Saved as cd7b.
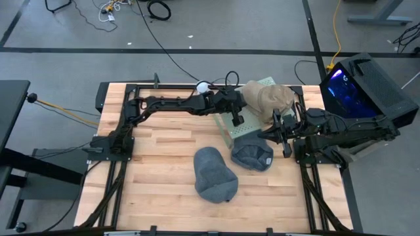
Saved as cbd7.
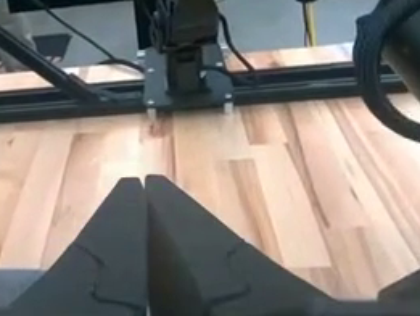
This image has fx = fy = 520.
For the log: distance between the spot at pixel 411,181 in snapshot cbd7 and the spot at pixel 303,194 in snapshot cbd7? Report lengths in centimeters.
11.3

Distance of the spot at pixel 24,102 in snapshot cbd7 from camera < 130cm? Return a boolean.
True

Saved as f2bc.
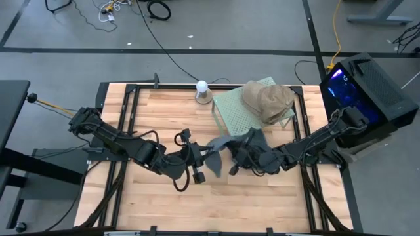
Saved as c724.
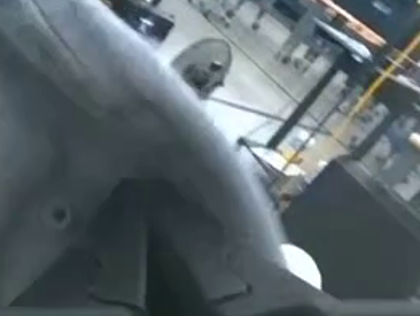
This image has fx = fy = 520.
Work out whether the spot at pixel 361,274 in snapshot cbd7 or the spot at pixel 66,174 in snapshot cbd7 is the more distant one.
spot at pixel 66,174 in snapshot cbd7

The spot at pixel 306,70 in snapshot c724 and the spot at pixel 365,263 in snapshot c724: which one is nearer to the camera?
spot at pixel 365,263 in snapshot c724

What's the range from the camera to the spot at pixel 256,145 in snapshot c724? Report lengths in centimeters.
344.6

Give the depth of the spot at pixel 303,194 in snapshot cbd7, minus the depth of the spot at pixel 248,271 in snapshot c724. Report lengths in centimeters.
52.7

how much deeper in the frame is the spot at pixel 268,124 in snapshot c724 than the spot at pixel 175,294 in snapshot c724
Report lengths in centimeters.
394.9

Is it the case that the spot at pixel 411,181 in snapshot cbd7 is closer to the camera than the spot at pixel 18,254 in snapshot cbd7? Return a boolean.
False

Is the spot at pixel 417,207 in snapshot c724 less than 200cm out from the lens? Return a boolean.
False

